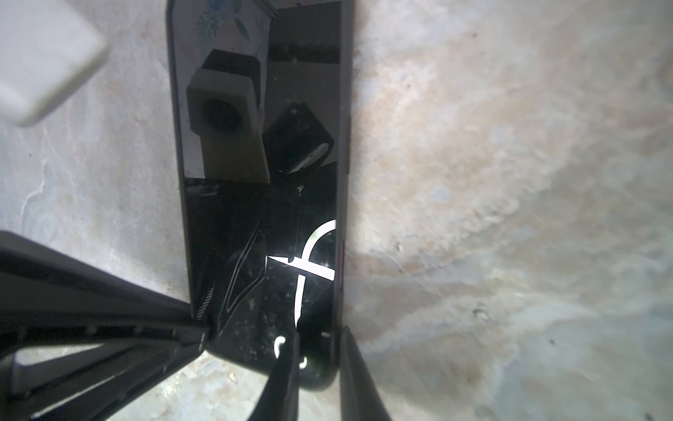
Pixel (306, 236) has a depth from the camera of 9.4 centimeters.
From where the picture was taken, pixel (505, 236) is about 7.4 centimeters away.
Comparing pixel (542, 255) with pixel (124, 240), the object at greater depth is pixel (124, 240).
The camera is separated from pixel (273, 393) by 6.4 centimeters.
